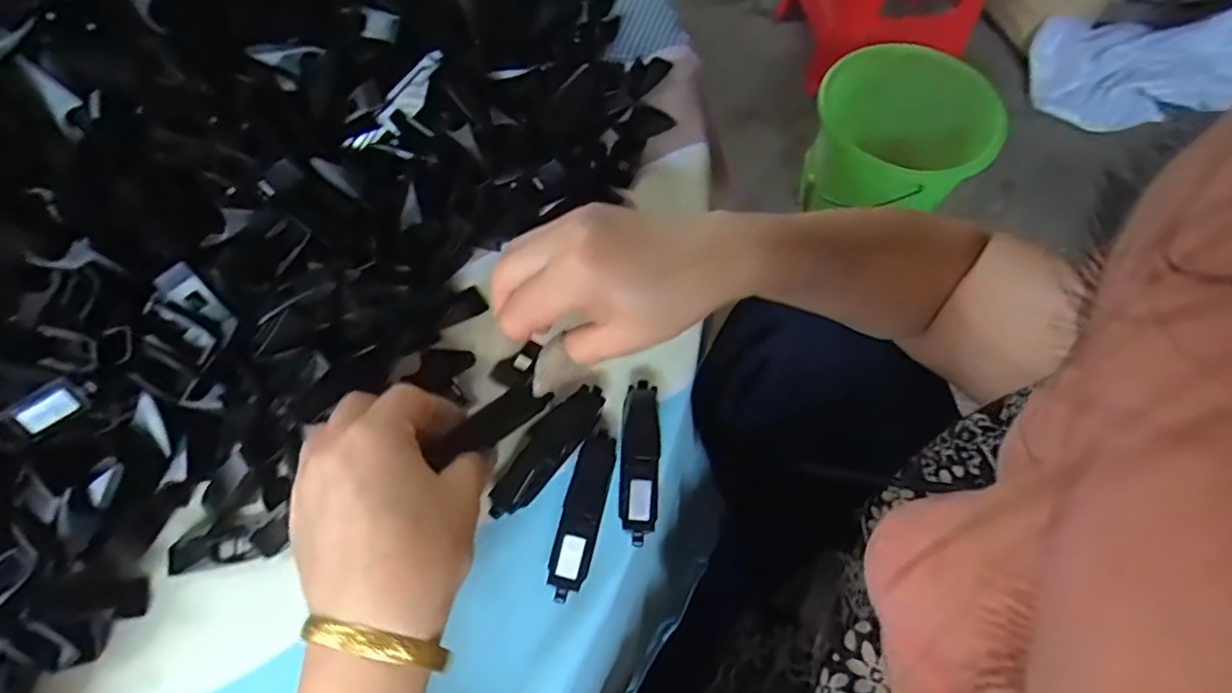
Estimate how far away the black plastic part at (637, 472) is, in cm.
30.8
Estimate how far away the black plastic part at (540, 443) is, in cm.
31.3
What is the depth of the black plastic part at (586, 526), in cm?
29.6
